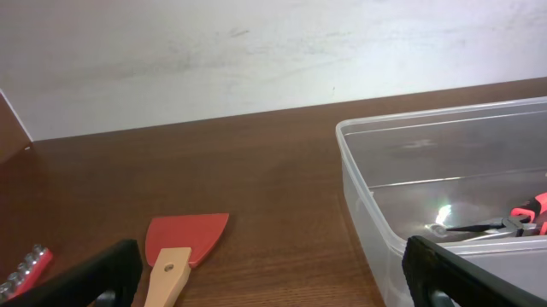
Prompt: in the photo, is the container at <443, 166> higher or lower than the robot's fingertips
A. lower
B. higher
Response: B

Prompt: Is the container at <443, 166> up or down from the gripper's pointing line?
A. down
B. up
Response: A

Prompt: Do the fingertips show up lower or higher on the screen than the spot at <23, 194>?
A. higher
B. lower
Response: B

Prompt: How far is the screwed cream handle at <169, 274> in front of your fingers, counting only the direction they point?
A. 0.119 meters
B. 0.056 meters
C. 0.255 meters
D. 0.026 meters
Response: A

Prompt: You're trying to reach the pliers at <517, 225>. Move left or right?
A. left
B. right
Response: B

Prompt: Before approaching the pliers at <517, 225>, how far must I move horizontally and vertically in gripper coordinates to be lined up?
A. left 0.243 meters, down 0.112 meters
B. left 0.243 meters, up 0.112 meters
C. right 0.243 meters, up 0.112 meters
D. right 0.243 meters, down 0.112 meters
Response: D

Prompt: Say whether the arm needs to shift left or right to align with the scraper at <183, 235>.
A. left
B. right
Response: A

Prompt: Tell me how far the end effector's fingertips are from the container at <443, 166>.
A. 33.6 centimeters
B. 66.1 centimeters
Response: A

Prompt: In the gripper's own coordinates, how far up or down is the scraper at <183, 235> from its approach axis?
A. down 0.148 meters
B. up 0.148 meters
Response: A

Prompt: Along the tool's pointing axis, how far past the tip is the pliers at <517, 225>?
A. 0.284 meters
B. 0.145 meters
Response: B

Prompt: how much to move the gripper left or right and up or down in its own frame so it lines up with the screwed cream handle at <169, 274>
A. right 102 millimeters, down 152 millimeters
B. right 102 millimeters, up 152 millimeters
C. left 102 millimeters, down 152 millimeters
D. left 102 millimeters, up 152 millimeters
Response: C

